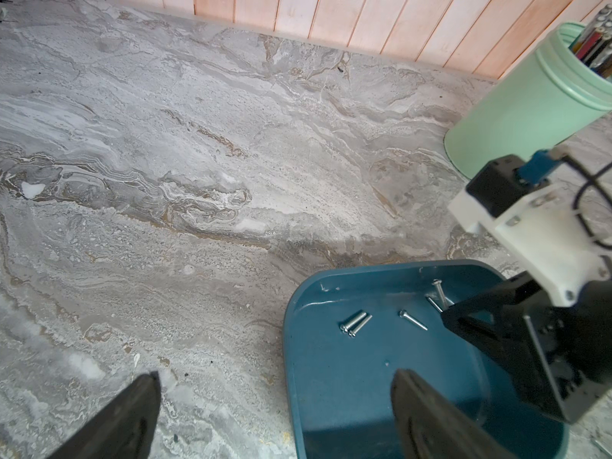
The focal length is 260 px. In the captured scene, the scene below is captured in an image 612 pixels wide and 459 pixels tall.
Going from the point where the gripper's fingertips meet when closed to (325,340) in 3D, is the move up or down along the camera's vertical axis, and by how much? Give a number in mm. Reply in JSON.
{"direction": "down", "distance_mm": 54}

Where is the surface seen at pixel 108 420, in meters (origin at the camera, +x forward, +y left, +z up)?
(0.063, 0.053, -0.048)

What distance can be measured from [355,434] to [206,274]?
199 millimetres

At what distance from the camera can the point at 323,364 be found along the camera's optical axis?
0.837 ft

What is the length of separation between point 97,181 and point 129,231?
0.218 ft

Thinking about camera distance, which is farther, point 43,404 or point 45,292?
point 45,292

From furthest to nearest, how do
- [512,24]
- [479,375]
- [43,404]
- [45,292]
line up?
[512,24] > [479,375] > [45,292] > [43,404]

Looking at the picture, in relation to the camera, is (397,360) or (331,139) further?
(331,139)

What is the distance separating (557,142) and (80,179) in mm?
557

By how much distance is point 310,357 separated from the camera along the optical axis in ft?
0.832

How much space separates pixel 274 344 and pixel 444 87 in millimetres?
499

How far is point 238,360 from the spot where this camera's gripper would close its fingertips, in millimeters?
163

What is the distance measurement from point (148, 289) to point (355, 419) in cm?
22.7

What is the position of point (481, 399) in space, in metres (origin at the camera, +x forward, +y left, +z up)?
(0.290, -0.181, -0.167)

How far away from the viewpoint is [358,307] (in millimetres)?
288

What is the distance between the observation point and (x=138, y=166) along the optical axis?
27.3 centimetres

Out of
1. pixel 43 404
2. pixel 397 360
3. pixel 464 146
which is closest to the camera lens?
pixel 43 404

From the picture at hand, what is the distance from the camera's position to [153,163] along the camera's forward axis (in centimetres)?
28.0

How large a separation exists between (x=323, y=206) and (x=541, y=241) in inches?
7.74

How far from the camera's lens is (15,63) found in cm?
27.4

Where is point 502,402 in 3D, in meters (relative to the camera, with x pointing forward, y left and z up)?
(0.279, -0.195, -0.162)

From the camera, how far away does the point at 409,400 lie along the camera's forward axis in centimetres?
8.6

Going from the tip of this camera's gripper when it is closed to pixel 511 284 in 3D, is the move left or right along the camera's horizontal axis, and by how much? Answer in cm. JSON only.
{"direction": "right", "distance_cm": 15.4}

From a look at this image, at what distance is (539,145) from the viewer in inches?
14.10

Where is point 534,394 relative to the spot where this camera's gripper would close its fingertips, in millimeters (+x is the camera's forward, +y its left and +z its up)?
(77, -148, -41)

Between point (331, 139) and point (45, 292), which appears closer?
point (45, 292)

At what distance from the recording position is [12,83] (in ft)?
0.866
